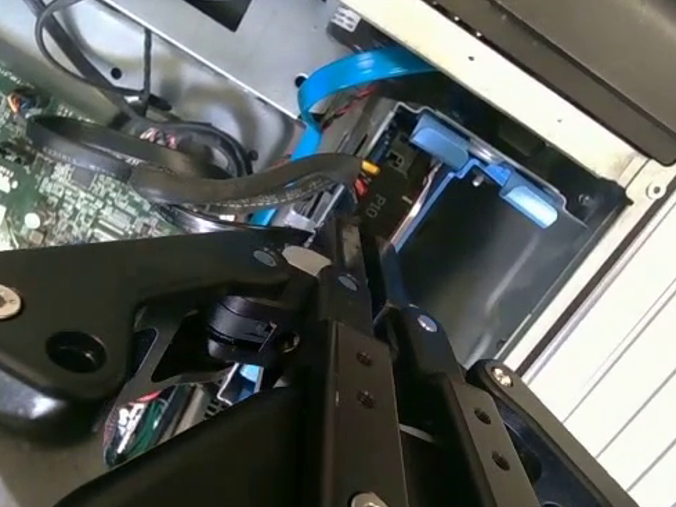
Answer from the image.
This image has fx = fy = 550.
What's the range from the camera to pixel (x=82, y=264)? Tell me briefly. -> Depth: 85 mm.
In this picture, how far from the camera is pixel (x=626, y=351)? Tell me briefly. -> It's roughly 340 mm from the lens.
Seen from the camera, which is farther off, pixel (x=620, y=341) or the small black connector at pixel (x=371, y=199)? Tell me briefly. -> The more distant is pixel (x=620, y=341).
Guess how far pixel (x=494, y=242) is from the lens. Tell me briefly. -> Around 223 mm.
Are the camera and pixel (x=278, y=198) separated by more than 300 mm? (yes/no) -> No.
Estimate how far from the lens pixel (x=40, y=292) is. Tell me briefly. -> Its depth is about 76 mm.
What's the as-the-crow-flies distance from the small black connector at pixel (x=371, y=199) to pixel (x=278, y=198)? Tell me briefly. -> roughly 27 mm
